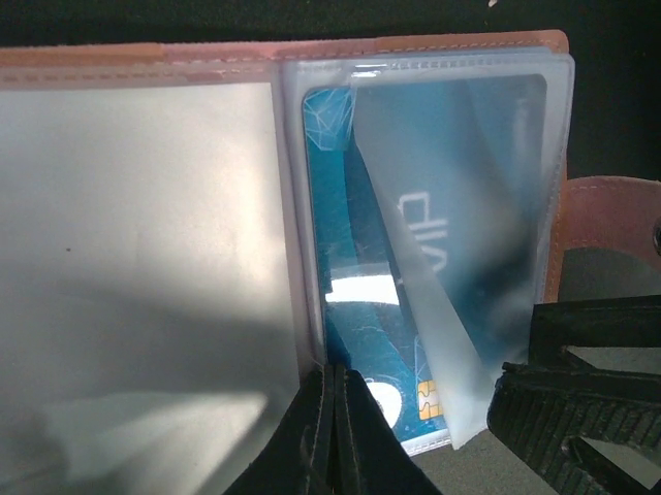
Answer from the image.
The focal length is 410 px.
Given the surface at (88, 283) and the surface at (508, 150), return the one farther from the camera.
Answer:
the surface at (508, 150)
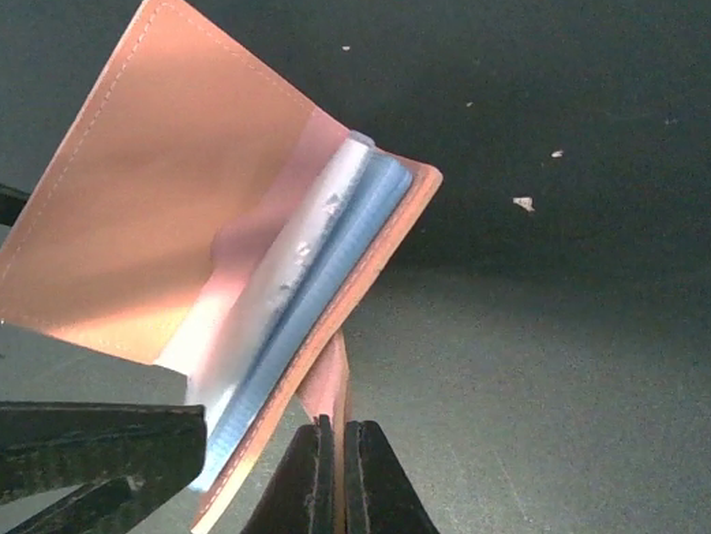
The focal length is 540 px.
Given the surface at (374, 482) and the surface at (36, 111), return the one farther from the camera.
Answer:
the surface at (36, 111)
